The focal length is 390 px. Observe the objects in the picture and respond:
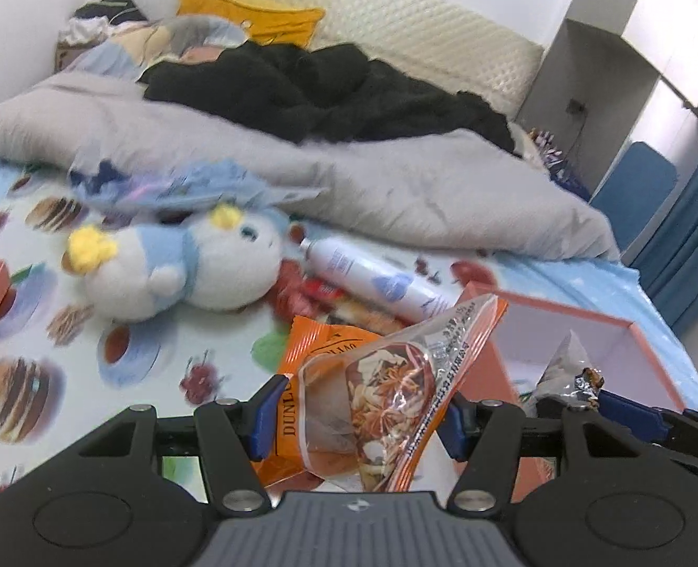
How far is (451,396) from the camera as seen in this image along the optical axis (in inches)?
4.58

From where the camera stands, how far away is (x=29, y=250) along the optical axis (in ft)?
1.312

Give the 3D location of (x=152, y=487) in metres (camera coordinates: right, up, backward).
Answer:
(-0.036, -0.036, -0.057)

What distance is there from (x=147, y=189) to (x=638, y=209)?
1984mm

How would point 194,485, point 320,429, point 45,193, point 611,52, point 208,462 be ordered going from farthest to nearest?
1. point 611,52
2. point 45,193
3. point 194,485
4. point 320,429
5. point 208,462

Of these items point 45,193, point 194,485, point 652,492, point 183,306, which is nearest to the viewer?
point 652,492

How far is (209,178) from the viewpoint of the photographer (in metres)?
0.426

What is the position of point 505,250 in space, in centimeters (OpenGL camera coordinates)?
(31.4, 6.8, -74.6)

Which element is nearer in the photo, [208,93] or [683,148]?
[208,93]

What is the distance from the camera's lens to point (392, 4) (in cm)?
150.1

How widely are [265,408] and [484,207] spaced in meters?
0.676

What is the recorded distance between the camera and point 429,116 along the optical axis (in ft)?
2.844

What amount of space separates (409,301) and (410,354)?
0.378 m

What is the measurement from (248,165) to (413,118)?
17.95 inches

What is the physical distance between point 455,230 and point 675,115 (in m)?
1.943

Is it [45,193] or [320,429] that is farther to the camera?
[45,193]

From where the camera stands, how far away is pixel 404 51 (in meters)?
1.652

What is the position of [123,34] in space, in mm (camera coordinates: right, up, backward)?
(-768, 844, -964)

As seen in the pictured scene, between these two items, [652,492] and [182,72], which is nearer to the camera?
[652,492]

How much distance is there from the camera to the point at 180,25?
105.3 cm

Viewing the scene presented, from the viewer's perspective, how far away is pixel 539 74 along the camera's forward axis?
1749 mm

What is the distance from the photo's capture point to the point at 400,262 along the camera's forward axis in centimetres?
63.3

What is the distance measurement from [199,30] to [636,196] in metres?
2.019
